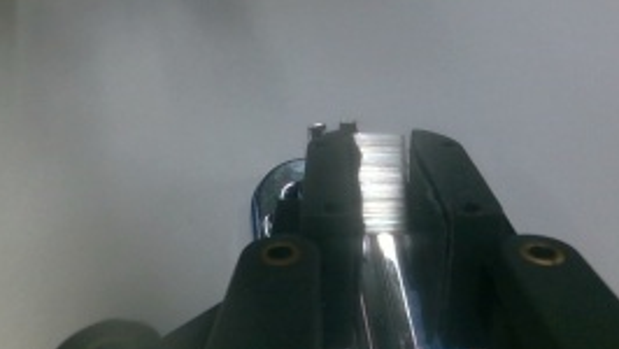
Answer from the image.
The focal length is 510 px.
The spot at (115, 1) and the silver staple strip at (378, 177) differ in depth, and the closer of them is the silver staple strip at (378, 177).
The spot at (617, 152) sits 183 millimetres from the camera.
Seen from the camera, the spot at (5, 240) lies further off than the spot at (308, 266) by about 112 millimetres.
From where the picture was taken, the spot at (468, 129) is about 191 millimetres away.
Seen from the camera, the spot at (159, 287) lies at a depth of 169 millimetres.
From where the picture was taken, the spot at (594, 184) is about 177 millimetres away.
